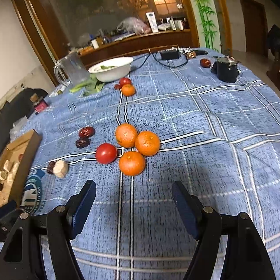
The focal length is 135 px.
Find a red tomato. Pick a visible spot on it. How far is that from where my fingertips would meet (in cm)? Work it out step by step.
Where the fingertips would meet: pixel (134, 183), depth ≈ 12.9 cm
Red tomato: pixel (105, 153), depth ≈ 18.6 cm
Ahead = object depth − fingertip depth = 18.6 − 12.9 = 5.7 cm
Right of the fingertips ≈ -3.9 cm
Down from the fingertips ≈ -2.7 cm
Distance = √(ahead² + right² + down²) = √(5.7² + (-3.9)² + (-2.7)²) = 7.4 cm
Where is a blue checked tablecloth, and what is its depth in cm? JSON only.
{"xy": [201, 148], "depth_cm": 16.5}
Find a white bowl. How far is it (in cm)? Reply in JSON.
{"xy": [111, 68], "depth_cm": 33.6}
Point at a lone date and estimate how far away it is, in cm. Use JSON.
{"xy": [205, 63], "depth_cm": 30.4}
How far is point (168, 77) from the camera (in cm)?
31.6
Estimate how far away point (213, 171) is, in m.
0.143
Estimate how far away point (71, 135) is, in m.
0.281
